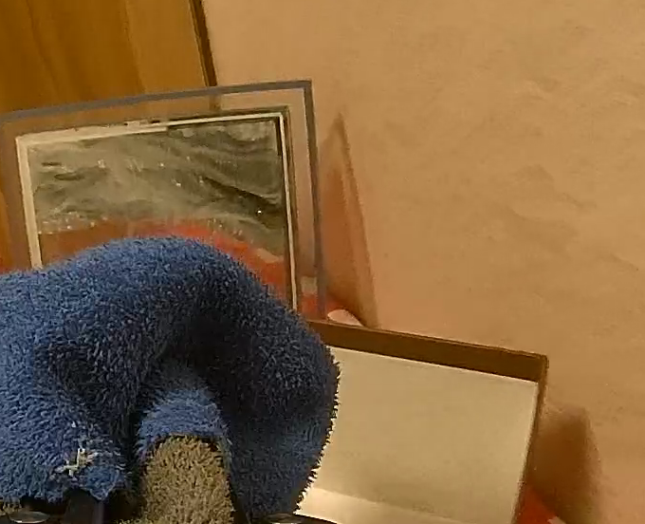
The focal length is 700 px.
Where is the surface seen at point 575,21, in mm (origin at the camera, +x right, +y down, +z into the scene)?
(101, -92, 252)

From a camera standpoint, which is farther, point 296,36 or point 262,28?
point 262,28

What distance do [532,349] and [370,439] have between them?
95mm

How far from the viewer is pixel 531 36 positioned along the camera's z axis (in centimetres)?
27.7

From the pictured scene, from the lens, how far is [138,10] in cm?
54.1

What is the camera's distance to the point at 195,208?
44.1cm

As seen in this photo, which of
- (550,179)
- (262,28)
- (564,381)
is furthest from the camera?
(262,28)

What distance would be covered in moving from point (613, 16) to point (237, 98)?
247mm

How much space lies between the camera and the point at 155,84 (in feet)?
1.892

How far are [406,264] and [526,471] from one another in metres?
0.210

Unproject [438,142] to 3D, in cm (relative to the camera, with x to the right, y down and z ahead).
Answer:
(6.2, -6.1, 36.5)

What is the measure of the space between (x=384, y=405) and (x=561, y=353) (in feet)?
0.297

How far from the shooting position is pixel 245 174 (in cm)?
43.2

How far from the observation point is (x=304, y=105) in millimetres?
417

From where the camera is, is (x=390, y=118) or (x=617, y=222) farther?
(x=390, y=118)

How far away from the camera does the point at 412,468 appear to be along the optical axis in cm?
33.0

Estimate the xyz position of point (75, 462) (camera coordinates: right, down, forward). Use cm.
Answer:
(-3.3, 2.8, 9.0)

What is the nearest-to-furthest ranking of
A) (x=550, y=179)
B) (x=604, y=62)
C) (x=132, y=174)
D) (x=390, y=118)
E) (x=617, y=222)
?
1. (x=604, y=62)
2. (x=617, y=222)
3. (x=550, y=179)
4. (x=390, y=118)
5. (x=132, y=174)

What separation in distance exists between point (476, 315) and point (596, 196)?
12.5 cm

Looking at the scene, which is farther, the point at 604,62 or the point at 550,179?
the point at 550,179

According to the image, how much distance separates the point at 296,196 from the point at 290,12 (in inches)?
4.92

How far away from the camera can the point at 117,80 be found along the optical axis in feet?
1.828

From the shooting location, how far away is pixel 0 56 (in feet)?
1.630
